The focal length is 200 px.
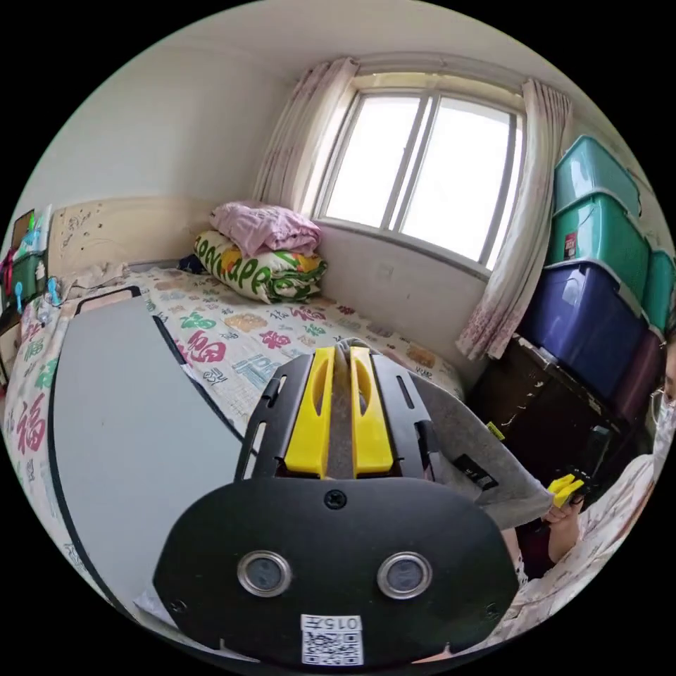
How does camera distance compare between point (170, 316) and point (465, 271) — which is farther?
point (465, 271)

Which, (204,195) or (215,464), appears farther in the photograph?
(204,195)

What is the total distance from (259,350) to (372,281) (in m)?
0.982

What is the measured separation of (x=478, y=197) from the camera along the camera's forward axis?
40.08 inches

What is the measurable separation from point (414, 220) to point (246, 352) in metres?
1.525

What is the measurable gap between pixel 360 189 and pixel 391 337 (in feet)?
4.544

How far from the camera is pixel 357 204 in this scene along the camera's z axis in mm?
1536

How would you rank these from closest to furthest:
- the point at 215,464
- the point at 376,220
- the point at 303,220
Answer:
the point at 215,464 → the point at 303,220 → the point at 376,220

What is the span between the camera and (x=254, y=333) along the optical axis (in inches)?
34.36

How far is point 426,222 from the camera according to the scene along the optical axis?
4.236 ft

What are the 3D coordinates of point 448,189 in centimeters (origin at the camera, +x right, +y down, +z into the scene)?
(84.3, -120.3, 110.6)

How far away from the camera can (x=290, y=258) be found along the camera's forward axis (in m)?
1.248

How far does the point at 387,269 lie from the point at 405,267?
0.132 m

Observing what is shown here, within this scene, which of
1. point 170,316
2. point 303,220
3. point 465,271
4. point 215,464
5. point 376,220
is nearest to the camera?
point 215,464

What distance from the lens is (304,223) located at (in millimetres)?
1241

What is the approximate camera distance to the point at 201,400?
0.452 meters

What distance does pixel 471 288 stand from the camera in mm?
1056

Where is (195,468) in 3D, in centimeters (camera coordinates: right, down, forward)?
(-30.3, 25.9, 29.9)

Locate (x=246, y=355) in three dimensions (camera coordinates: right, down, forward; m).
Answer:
(-0.358, 0.042, 0.713)

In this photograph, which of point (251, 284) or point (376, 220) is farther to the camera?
point (376, 220)

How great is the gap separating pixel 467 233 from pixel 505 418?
1.296 metres

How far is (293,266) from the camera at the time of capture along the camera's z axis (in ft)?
4.177

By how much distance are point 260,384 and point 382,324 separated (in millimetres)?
1067
